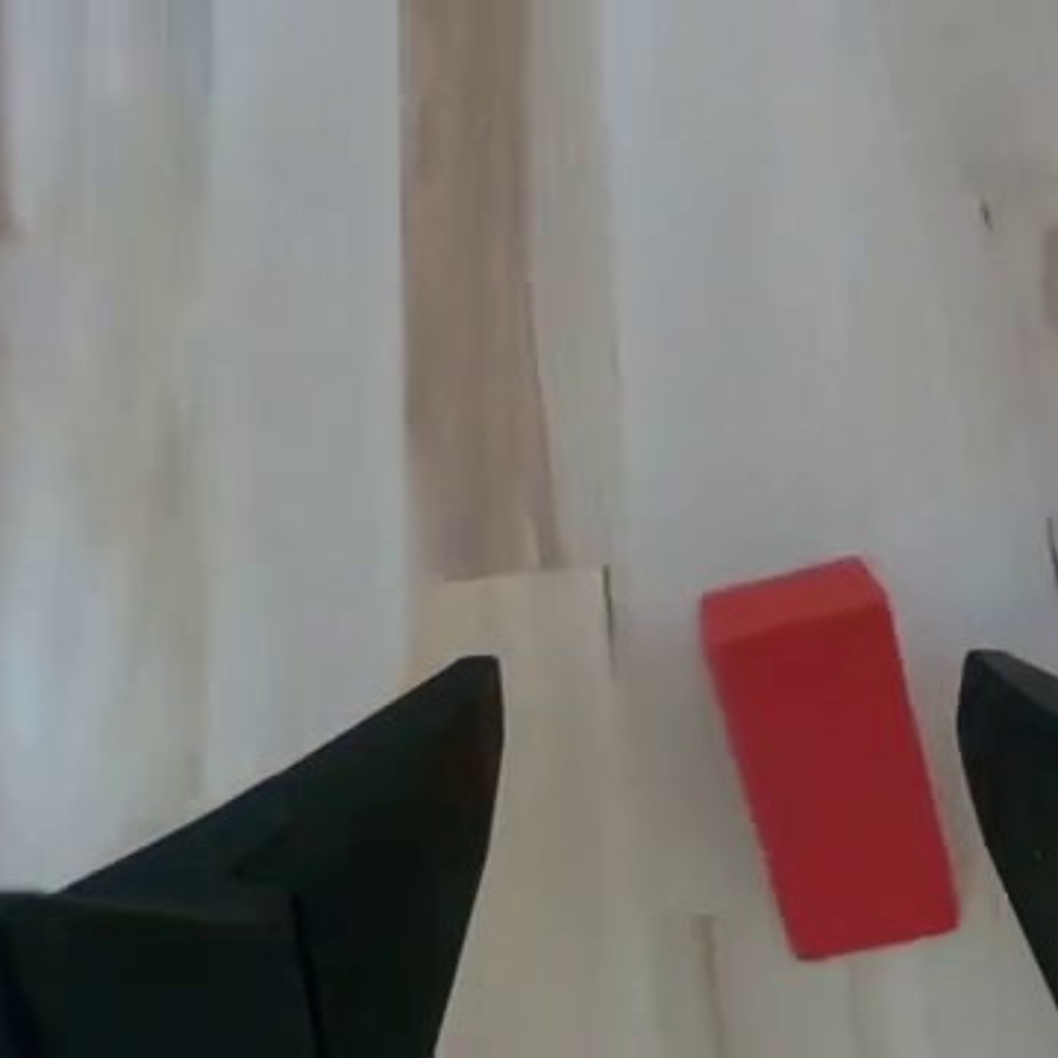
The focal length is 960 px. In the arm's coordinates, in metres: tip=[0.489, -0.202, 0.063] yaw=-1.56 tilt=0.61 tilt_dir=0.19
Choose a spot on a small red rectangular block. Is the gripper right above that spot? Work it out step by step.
Small red rectangular block: at (830, 756)
Spot straight below the gripper: (742, 714)
Gap right in the picture ~ 0.013 m
Gap up in the picture ~ -0.006 m
Picture right, in the arm's axes = (cos(yaw), sin(yaw)) = (cos(-1.56), sin(-1.56)) = (0.011, -1.000)
Picture up, in the arm's axes = (-sin(yaw), cos(yaw)) = (1.000, 0.011)
Move = gap right * picture right + gap up * picture up = 0.013 * (0.011, -1.000) + (-0.006) * (1.000, 0.011) = (-0.006, -0.013) m
Target = tip + move = (0.489, -0.202) + (-0.006, -0.013) = (0.483, -0.215) m
Length of the move = sqrt((-0.006)**2 + (-0.013)**2) = 0.014 m
Lined up (within 0.02 m)? 0.014 < 0.02, so yes
